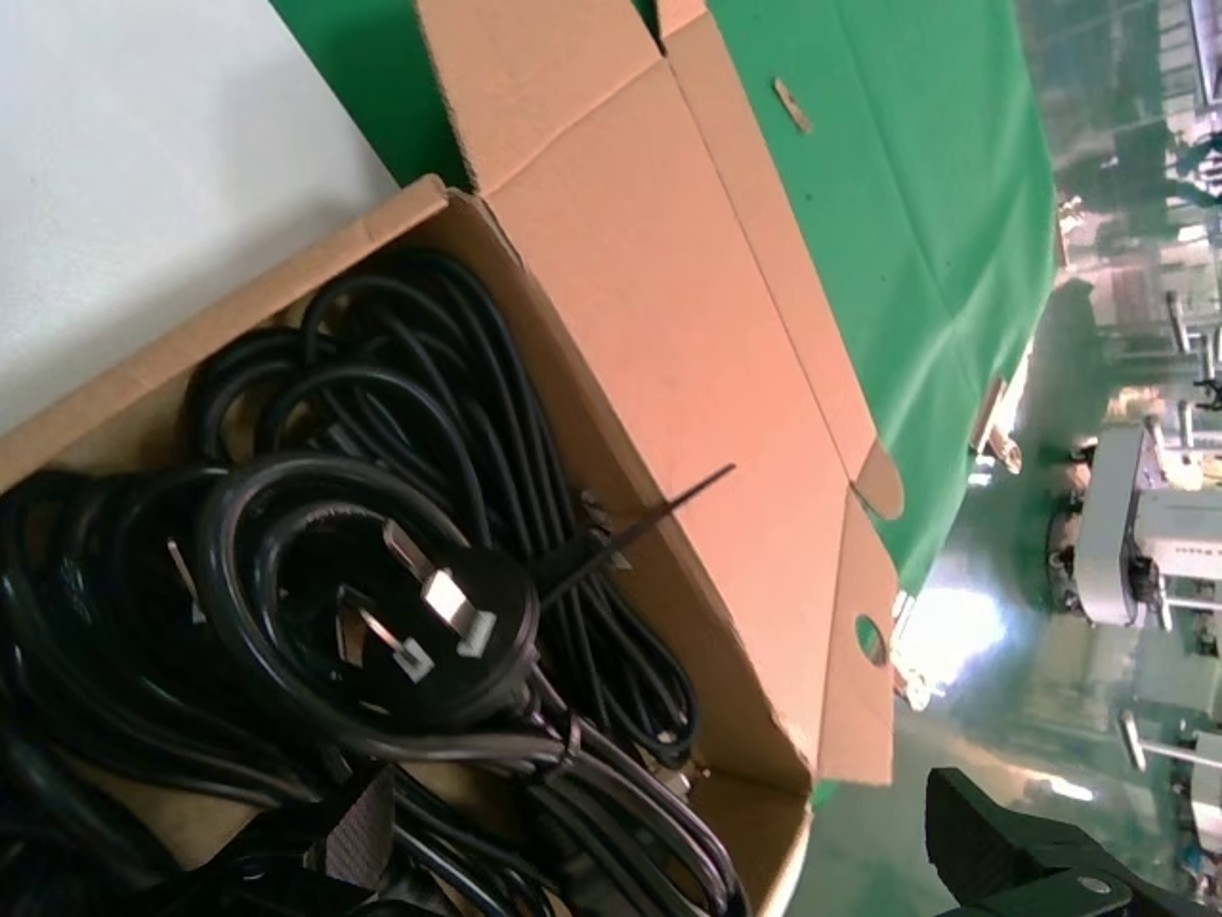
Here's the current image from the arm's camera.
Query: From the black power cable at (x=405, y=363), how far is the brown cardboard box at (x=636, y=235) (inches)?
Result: 3.9 in
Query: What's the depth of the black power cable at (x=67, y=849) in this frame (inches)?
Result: 5.5 in
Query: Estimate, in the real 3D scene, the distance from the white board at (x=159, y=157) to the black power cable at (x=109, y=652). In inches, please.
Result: 4.6 in
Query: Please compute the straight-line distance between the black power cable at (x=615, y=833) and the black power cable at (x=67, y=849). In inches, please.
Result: 4.8 in
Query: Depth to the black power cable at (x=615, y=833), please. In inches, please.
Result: 7.9 in
